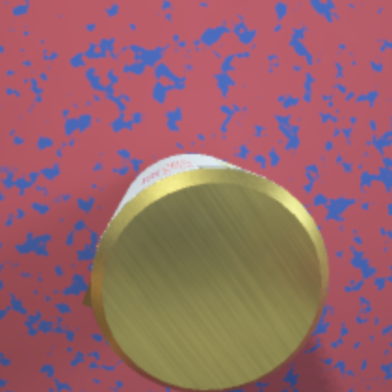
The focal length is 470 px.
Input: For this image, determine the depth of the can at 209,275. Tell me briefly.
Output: Close to 13.6 centimetres.
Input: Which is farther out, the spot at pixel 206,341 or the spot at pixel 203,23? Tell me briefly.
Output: The spot at pixel 203,23 is further.
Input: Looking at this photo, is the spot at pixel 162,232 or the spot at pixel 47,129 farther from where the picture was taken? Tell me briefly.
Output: The spot at pixel 47,129 is further.
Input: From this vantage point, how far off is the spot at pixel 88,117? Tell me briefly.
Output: It's 23.4 centimetres away.
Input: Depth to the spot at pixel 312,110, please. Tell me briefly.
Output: Somewhere near 24.3 centimetres.
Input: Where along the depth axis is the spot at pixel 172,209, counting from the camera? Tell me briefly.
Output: Maybe 13.2 centimetres.
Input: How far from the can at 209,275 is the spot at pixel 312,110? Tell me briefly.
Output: Approximately 14.0 centimetres.
